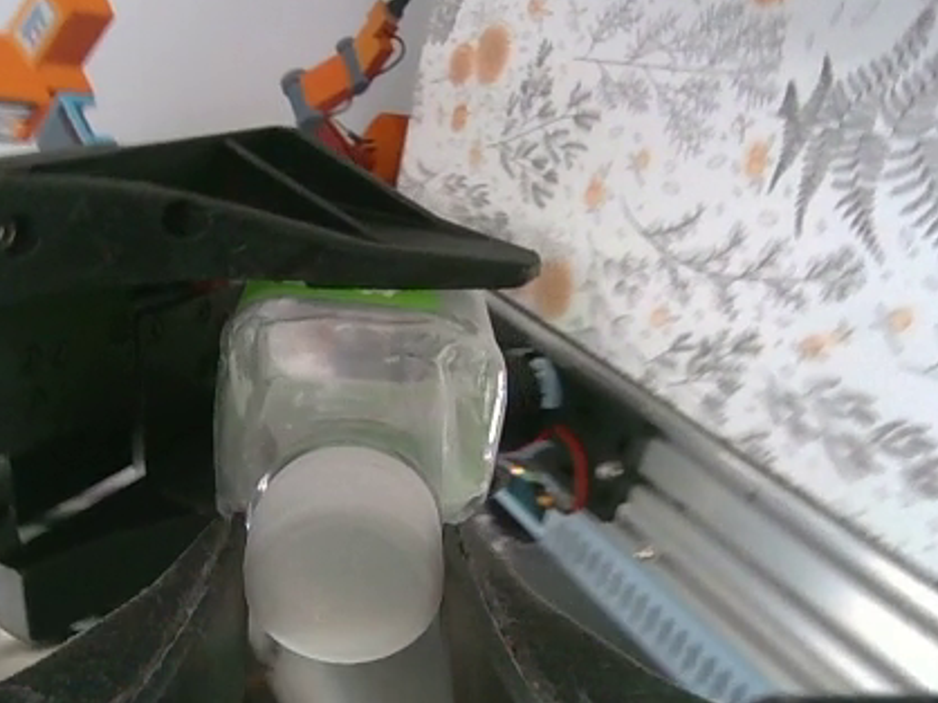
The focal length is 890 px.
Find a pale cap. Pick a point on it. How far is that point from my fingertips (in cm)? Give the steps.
Where the fingertips would meet: at (348, 534), depth ≈ 14.9 cm
Pale cap: at (339, 571), depth ≈ 13.6 cm
Ahead = object depth − fingertip depth = 13.6 − 14.9 = -1.3 cm
Right of the fingertips ≈ -0.1 cm
Down from the fingertips ≈ 0.4 cm
Total distance = √(ahead² + right² + down²) = √((-1.3)² + (-0.1)² + 0.4²) = 1.4 cm
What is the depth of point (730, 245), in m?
0.44
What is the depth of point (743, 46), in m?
0.43
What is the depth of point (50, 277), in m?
0.16
